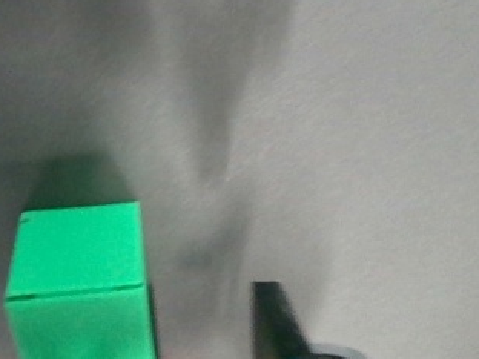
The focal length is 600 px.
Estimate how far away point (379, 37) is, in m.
0.155
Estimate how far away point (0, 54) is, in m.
0.148
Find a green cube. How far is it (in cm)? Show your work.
Position in the image: (77, 304)
Edges: (5, 304), (147, 288)
Apparent size = sqrt((147 - 5)^2 + (304 - 288)^2) = 143 px
True size: about 3.3 cm
Distance from the camera = focal length * true size / apparent size = 600 * 3.3 / 143 = 13.8 cm
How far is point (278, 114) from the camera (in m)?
0.163
